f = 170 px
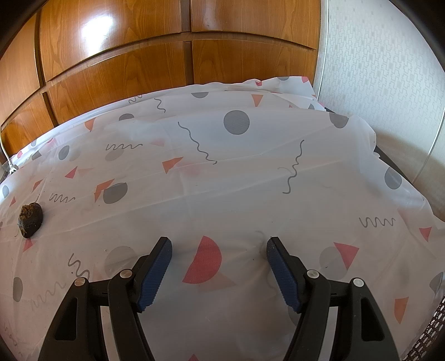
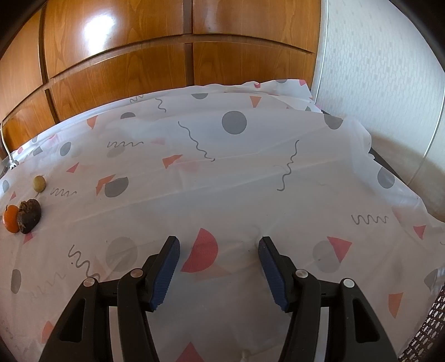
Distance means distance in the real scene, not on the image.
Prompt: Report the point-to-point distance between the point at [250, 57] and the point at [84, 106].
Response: 44.0 cm.

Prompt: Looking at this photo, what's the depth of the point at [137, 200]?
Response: 14.8 cm.

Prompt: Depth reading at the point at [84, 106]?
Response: 28.8 cm.

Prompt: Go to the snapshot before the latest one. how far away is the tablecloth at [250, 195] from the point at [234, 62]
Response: 36.4 cm.

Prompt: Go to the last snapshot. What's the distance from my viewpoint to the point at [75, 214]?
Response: 13.4 cm.

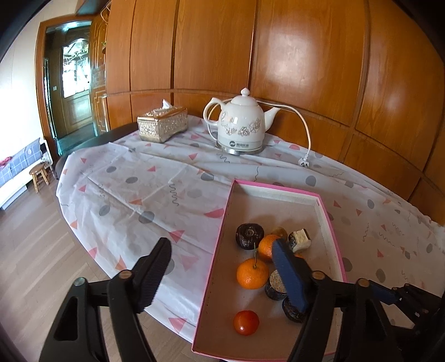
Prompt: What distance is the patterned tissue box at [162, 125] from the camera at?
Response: 51.9 cm.

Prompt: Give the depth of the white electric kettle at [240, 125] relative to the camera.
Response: 44.8 cm.

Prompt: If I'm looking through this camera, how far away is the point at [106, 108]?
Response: 101.2 cm.

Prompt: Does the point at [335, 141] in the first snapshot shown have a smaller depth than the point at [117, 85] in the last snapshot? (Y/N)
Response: Y.

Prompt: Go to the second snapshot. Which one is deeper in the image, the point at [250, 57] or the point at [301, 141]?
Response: The point at [250, 57].

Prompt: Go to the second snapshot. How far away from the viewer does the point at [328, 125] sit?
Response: 17.7 cm.

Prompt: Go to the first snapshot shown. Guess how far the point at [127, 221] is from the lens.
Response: 13.2 cm.

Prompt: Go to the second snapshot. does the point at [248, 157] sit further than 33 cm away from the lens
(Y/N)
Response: N.

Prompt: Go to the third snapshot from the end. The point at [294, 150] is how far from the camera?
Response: 18.5 cm.

